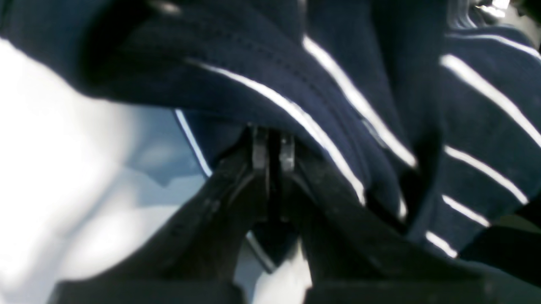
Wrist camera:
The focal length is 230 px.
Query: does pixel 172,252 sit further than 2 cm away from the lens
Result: Yes.
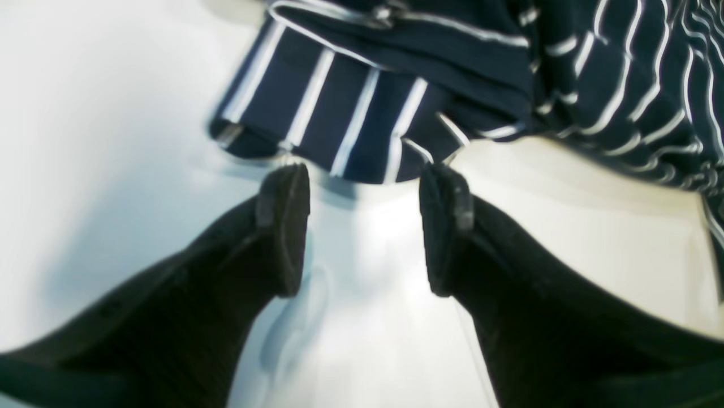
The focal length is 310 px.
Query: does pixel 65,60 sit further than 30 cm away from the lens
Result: No.
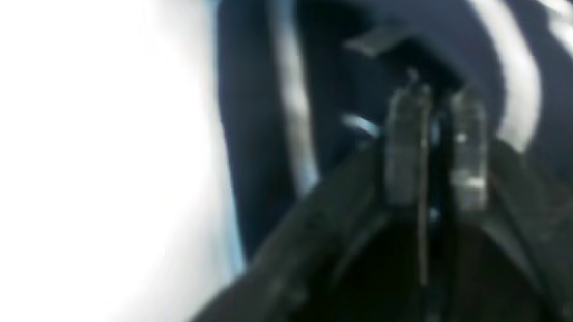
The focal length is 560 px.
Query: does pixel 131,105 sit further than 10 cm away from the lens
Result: Yes.
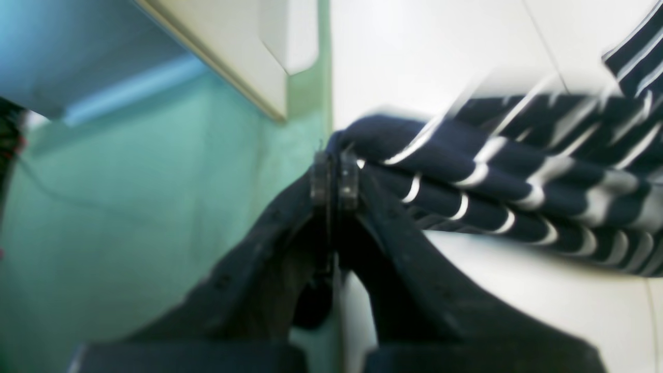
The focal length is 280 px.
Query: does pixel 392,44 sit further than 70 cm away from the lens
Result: No.
